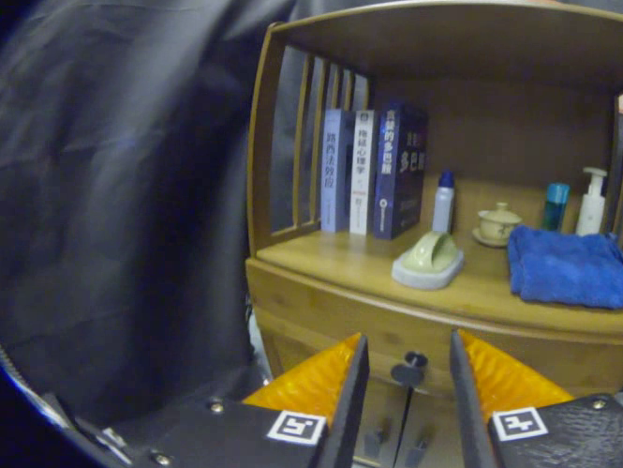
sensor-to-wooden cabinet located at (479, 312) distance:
0.273 meters
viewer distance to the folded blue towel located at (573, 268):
0.246 meters
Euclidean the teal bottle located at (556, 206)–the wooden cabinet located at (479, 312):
0.307 meters
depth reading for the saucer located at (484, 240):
0.466 meters
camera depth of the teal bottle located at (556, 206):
0.396 meters
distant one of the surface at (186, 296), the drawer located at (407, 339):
The surface at (186, 296)
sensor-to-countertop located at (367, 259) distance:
0.440 meters
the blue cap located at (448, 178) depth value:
0.506 meters
